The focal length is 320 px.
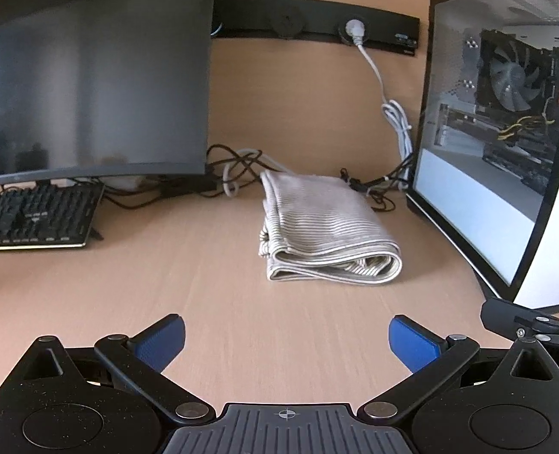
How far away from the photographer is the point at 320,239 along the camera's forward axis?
0.352 meters

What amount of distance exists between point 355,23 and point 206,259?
0.459 meters

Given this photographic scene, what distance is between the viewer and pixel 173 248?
1.346 ft

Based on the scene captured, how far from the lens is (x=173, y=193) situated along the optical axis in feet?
1.863

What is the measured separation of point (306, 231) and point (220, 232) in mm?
157

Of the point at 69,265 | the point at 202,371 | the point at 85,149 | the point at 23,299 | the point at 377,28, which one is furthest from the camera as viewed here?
the point at 377,28

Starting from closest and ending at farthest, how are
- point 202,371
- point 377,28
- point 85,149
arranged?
point 202,371 < point 85,149 < point 377,28

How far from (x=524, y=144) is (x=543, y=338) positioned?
0.275 meters

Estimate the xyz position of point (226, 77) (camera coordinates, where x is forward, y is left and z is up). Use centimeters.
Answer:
(55.0, 10.2, 28.5)

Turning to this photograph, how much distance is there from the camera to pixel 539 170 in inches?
9.45

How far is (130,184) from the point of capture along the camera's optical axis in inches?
22.38

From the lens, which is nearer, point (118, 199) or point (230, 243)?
point (230, 243)

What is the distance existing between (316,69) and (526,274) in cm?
49.2

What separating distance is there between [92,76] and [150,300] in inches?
13.05

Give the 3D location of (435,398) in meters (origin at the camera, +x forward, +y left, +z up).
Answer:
(0.059, -0.036, -0.040)

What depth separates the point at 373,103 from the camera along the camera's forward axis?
57.4 centimetres

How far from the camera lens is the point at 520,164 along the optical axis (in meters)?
0.274

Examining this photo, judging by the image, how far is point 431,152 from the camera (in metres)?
0.502

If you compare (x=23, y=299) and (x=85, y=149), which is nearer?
(x=23, y=299)

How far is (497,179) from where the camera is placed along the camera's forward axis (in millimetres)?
322

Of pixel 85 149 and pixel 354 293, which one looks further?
pixel 85 149

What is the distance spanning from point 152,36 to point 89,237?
304mm

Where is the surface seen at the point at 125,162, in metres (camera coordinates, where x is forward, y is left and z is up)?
(0.415, 0.224, 0.095)
